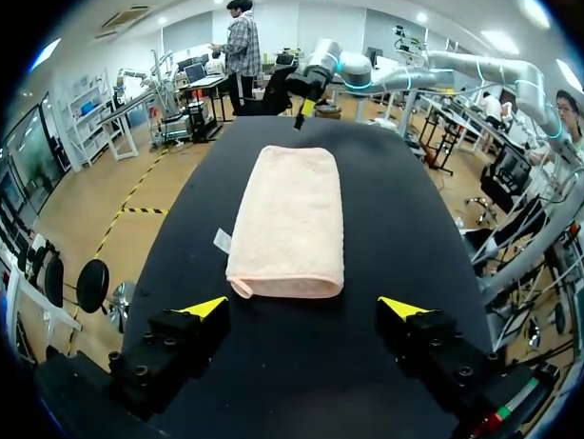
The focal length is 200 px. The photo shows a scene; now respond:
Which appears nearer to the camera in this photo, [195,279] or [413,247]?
[195,279]

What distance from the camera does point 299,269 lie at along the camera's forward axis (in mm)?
258

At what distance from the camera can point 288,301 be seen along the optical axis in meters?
0.275

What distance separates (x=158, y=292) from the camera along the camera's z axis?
0.266 meters

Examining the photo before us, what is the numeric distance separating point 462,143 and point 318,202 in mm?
3871

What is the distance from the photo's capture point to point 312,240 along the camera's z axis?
294 millimetres

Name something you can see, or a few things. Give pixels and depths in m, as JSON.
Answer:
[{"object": "towel", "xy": [287, 222], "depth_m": 0.321}]

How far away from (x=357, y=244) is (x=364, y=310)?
121 millimetres

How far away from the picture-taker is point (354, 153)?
544 mm

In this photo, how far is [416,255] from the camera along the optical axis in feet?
1.067

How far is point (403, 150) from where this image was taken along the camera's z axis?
1.943 ft

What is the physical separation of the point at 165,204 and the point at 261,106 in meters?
1.148

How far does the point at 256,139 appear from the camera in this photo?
583 millimetres

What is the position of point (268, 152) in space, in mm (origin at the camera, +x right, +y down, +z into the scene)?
(-56, -159, 462)

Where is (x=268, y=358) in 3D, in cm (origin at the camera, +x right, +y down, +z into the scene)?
(-3.3, 18.2, 21.9)

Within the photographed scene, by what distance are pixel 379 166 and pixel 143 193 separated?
190.2 centimetres

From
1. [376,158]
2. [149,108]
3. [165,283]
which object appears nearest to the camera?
[165,283]

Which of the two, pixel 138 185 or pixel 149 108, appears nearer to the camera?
pixel 138 185
